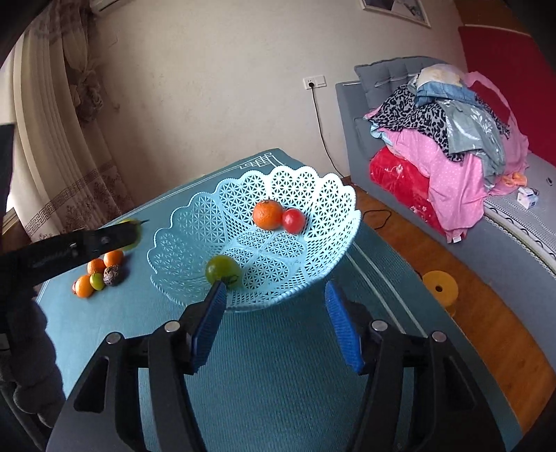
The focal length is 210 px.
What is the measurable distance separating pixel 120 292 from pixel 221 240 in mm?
180

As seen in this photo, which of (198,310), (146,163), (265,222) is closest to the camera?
(198,310)

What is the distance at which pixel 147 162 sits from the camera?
1248mm

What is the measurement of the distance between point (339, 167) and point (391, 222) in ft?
2.23

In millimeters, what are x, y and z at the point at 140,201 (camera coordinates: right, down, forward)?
(-1016, -209, 1362)

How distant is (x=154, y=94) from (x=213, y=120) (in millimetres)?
471

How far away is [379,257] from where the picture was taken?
7.64 inches

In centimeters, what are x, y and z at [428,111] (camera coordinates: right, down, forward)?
(80.0, -61.9, 77.6)

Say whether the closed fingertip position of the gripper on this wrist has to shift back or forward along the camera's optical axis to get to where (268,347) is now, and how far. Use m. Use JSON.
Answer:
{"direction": "forward", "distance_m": 0.021}

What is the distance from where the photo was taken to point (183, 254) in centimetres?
22.4

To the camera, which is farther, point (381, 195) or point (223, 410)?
point (381, 195)

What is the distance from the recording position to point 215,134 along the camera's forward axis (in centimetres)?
131.0

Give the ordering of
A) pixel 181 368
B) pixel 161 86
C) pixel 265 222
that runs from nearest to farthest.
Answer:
pixel 181 368, pixel 265 222, pixel 161 86

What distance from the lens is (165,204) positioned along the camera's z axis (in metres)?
0.46

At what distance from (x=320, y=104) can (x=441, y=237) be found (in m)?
1.23

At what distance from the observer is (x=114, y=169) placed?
1115mm

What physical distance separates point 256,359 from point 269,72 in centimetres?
156.6

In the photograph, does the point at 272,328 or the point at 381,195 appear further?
the point at 381,195

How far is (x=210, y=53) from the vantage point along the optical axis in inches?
39.34

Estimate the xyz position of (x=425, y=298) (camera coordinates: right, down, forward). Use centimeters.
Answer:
(12.8, 5.9, 14.3)

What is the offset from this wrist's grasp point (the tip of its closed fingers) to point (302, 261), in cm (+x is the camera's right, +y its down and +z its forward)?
(2.5, -0.4, 8.4)

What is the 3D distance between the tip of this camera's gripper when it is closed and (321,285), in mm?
73

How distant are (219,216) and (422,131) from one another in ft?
3.71

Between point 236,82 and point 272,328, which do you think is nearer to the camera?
point 272,328

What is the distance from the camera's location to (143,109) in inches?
41.67

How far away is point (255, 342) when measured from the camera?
0.16 meters

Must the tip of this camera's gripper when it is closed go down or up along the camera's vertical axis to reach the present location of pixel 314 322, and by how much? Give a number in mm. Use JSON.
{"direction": "down", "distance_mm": 38}
